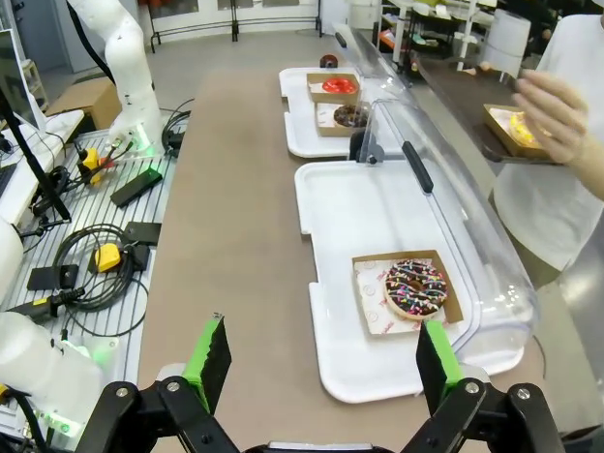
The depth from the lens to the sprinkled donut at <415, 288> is 0.490 m.
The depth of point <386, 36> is 3.183 m.
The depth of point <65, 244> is 0.733 m.
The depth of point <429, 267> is 0.515 m.
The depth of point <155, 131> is 0.990 m.
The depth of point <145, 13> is 3.309 m.
